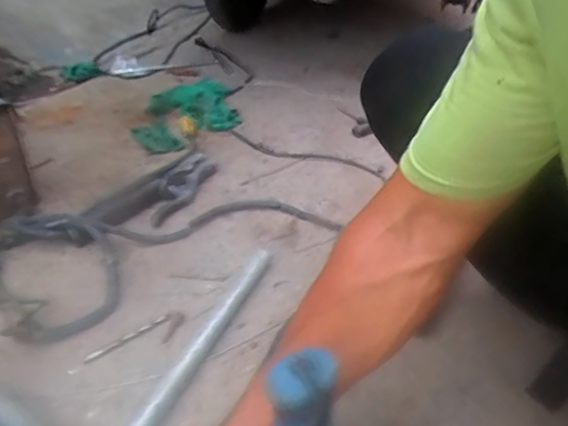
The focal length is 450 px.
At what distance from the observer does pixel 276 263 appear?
66.9 cm

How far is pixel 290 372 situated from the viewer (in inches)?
10.97

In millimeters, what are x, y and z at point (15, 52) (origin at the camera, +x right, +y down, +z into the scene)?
(-698, -417, 1169)

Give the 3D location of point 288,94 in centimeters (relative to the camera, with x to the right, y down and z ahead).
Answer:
(1.3, -30.7, 116.1)

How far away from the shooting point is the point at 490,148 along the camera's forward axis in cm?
26.8

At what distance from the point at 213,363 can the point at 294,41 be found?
106.8 cm

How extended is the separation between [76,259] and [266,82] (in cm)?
72.3

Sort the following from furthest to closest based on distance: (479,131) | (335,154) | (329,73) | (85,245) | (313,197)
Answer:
(329,73), (335,154), (313,197), (85,245), (479,131)

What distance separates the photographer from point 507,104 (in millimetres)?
255

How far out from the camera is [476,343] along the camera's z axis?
0.574 m

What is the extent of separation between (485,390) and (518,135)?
383 mm

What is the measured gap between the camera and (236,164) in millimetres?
884

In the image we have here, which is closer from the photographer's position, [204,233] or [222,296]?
[222,296]

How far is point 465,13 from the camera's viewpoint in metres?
1.316

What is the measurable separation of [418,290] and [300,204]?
467 mm

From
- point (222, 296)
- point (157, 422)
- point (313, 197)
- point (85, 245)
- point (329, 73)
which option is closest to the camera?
point (157, 422)

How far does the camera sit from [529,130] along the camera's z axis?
0.257m

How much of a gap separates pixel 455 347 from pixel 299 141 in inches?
22.24

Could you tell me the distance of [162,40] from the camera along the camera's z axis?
141.6 cm

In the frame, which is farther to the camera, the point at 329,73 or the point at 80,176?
the point at 329,73

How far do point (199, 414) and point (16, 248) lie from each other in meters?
0.412

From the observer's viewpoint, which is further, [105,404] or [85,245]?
[85,245]

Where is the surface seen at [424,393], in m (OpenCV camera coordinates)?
(0.164, 0.212, 0.526)
